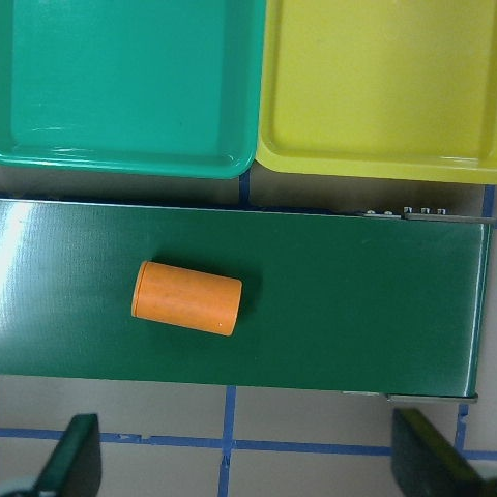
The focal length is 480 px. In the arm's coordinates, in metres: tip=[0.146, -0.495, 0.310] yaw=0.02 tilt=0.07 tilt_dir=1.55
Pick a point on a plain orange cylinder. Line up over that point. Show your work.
Plain orange cylinder: at (182, 297)
Going straight down, the gripper lands at: (222, 311)
Offset right in the image: about -0.031 m
Offset up in the image: about 0.012 m
Image right, in the arm's axes = (cos(yaw), sin(yaw)) = (cos(0.02), sin(0.02)) = (1.000, 0.020)
Image up, in the arm's axes = (-sin(yaw), cos(yaw)) = (-0.020, 1.000)
Move = offset right * image right + offset up * image up = -0.031 * (1.000, 0.020) + 0.012 * (-0.020, 1.000) = (-0.031, 0.011) m
Goal = tip + move = (0.146, -0.495) + (-0.031, 0.011) = (0.115, -0.484) m
Distance to move = sqrt((-0.031)^2 + 0.011^2) = 0.033 m
Lined up to begin with (within 0.02 m)? 0.033 >= 0.02, so no
